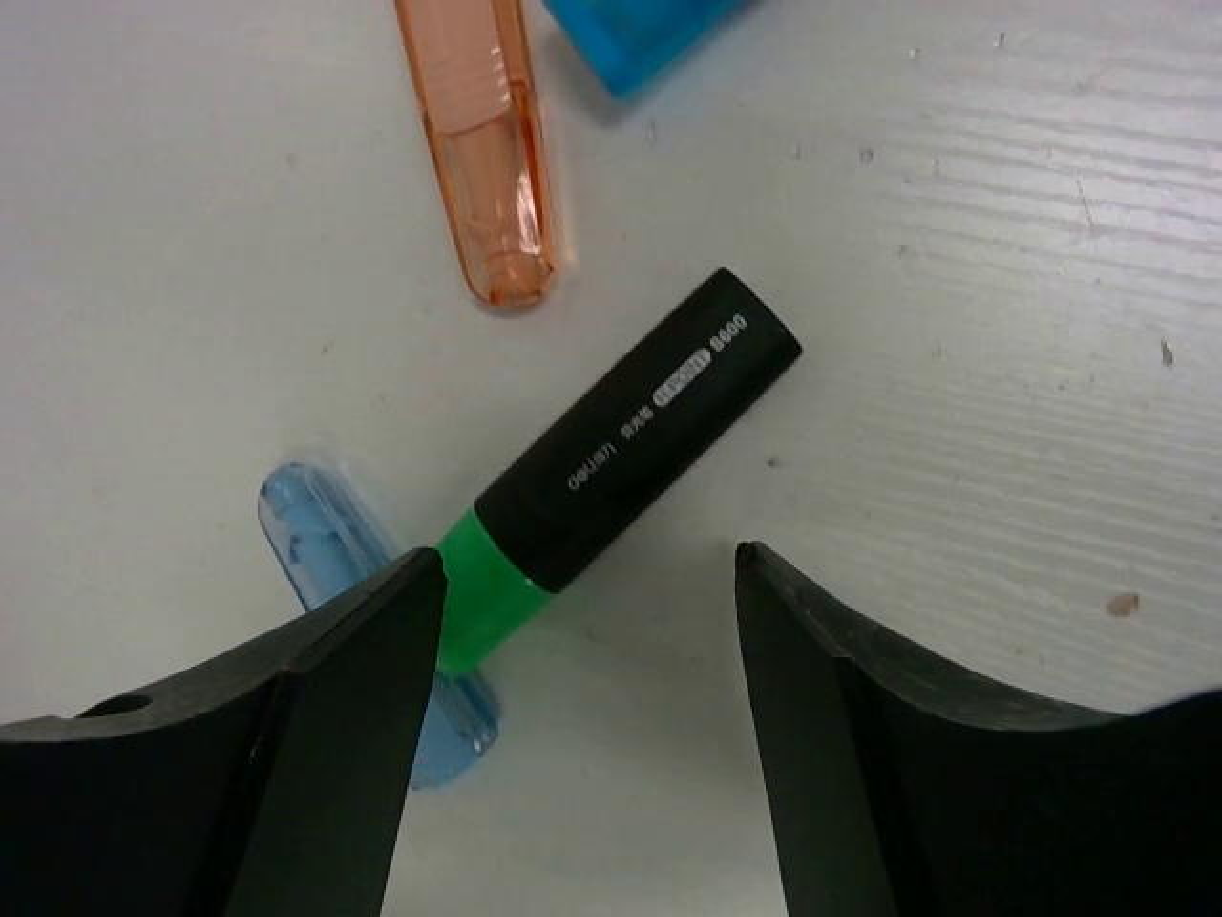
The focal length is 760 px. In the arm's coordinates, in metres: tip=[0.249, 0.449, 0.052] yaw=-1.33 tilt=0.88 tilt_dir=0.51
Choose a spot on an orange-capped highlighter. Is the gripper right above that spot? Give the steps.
Orange-capped highlighter: pixel (468, 56)
Spot straight below the gripper: (604, 554)
Offset right in the picture ≈ -0.024 m
Offset up in the picture ≈ 0.102 m
Picture right, in the arm's axes = (cos(yaw), sin(yaw)) = (cos(-1.33), sin(-1.33)) = (0.238, -0.971)
Picture up, in the arm's axes = (-sin(yaw), cos(yaw)) = (0.971, 0.238)
Move = offset right · picture right + offset up · picture up = -0.024 · (0.238, -0.971) + 0.102 · (0.971, 0.238) = (0.093, 0.048) m
New position = tip + move = (0.249, 0.449) + (0.093, 0.048) = (0.342, 0.497) m
Distance to move = √(0.093² + 0.048²) = 0.105 m
Lined up (within 0.02 m)? 0.105 ≥ 0.02, so no
